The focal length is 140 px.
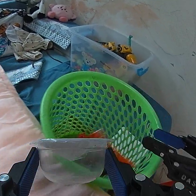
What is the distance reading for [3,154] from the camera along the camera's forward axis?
0.539 feet

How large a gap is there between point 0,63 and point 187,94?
117.0 centimetres

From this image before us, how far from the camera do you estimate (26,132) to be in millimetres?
200

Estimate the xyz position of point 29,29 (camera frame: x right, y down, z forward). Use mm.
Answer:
(-527, -588, 985)

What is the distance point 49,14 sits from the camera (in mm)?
922

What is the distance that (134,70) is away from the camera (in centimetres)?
65.4

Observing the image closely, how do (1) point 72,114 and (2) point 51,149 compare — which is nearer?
(2) point 51,149

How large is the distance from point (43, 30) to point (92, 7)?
403mm

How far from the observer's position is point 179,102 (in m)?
0.803

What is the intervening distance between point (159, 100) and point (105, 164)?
0.887 metres

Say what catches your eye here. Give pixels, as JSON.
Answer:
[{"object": "clear plastic cup", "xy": [71, 160]}]

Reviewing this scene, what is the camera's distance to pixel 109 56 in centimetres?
65.9

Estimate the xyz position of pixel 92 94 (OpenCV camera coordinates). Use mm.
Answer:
(-15, -9, 390)

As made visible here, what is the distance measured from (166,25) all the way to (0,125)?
866mm

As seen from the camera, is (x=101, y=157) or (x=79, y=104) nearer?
(x=101, y=157)

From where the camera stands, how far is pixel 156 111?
83.2 cm

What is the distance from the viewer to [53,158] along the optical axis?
0.309 feet

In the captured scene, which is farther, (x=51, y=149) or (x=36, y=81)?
(x=36, y=81)
